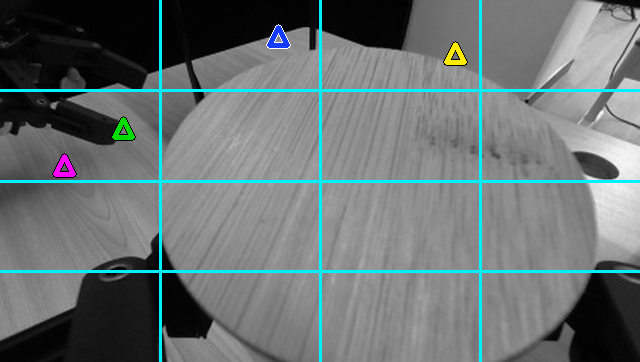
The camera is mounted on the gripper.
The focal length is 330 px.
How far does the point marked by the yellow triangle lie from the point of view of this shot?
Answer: 160.5 centimetres.
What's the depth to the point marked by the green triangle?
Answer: 37.1 centimetres.
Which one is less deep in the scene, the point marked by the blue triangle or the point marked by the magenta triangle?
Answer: The point marked by the magenta triangle.
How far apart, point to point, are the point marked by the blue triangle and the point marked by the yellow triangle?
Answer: 129.7 centimetres.
